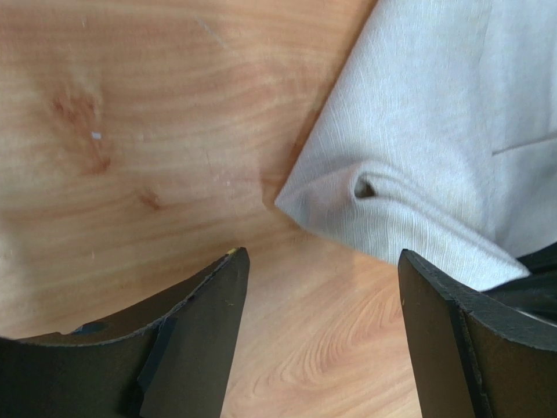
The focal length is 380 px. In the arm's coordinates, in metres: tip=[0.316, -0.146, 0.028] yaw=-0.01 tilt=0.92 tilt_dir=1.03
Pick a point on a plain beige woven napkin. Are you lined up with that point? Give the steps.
Plain beige woven napkin: at (466, 123)
Where the gripper would land if lowered vertically: (294, 250)
Error right in the picture ~ 0.104 m
Error up in the picture ~ 0.061 m
Picture right, in the arm's axes = (cos(yaw), sin(yaw)) = (cos(-0.01), sin(-0.01)) = (1.000, -0.010)
Picture up, in the arm's axes = (-sin(yaw), cos(yaw)) = (0.010, 1.000)
Move = error right * picture right + error up * picture up = 0.104 * (1.000, -0.010) + 0.061 * (0.010, 1.000) = (0.105, 0.060) m
Target = tip + move = (0.316, -0.146) + (0.105, 0.060) = (0.421, -0.086) m
Length of the move = sqrt(0.105**2 + 0.060**2) = 0.121 m
Lined up (within 0.02 m)? 0.121 >= 0.02, so no
